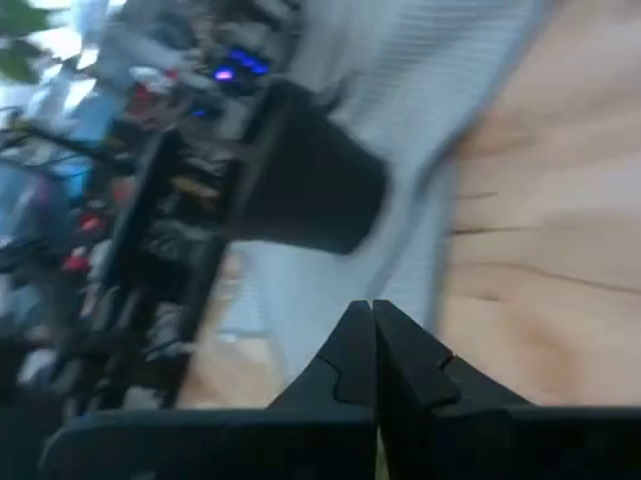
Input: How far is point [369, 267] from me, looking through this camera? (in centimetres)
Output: 29.8 cm.
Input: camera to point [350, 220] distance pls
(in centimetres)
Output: 30.1 cm.
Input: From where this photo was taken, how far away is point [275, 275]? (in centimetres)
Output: 43.6 cm.
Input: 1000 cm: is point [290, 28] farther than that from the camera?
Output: No.
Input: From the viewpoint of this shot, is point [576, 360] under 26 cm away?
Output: Yes.
